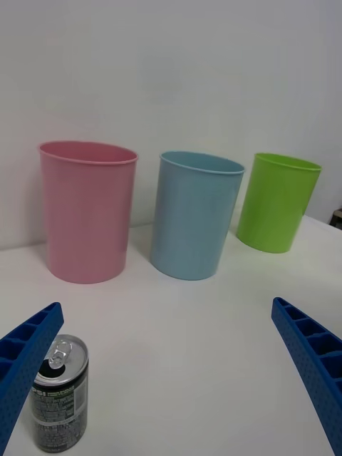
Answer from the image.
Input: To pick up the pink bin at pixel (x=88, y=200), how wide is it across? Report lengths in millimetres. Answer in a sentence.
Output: Measured across, the pink bin at pixel (x=88, y=200) comes to 141 millimetres.
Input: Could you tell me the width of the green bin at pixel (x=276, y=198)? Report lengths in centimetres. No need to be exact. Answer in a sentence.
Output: Side to side, the width of the green bin at pixel (x=276, y=198) is about 15 centimetres.
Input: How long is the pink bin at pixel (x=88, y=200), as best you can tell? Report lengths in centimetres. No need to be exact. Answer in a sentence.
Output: The real-world length of the pink bin at pixel (x=88, y=200) comes to approximately 27 centimetres.
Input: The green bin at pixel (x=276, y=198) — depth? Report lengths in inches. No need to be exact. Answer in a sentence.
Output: The green bin at pixel (x=276, y=198) has a depth from the camera of 26 inches.
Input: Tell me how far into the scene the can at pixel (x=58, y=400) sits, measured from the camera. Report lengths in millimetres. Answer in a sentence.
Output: Relative to the camera, the can at pixel (x=58, y=400) sits at a depth of 233 millimetres.
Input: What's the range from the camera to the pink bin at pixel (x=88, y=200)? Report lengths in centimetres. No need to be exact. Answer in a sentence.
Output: From where the picture was taken, the pink bin at pixel (x=88, y=200) is about 43 centimetres away.
